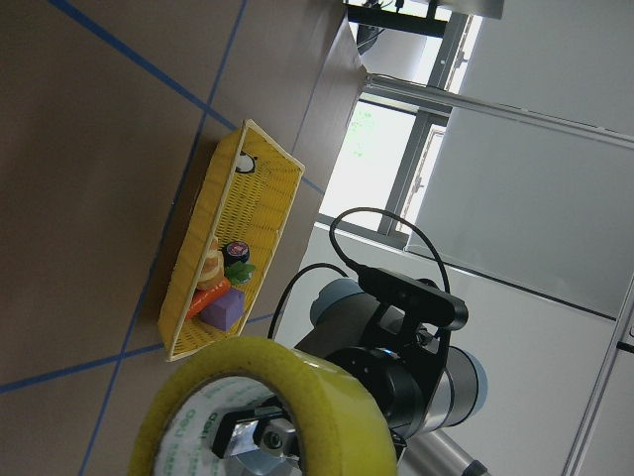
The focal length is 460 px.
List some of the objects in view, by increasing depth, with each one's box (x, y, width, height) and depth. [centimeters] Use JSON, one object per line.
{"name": "orange toy carrot", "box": [185, 278, 46, 41], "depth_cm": 79.4}
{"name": "purple cube", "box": [200, 288, 45, 43], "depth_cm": 84.5}
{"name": "green toy vegetable", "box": [225, 261, 31, 25], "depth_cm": 86.2}
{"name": "yellow plastic basket", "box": [158, 120, 146, 241], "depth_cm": 95.1}

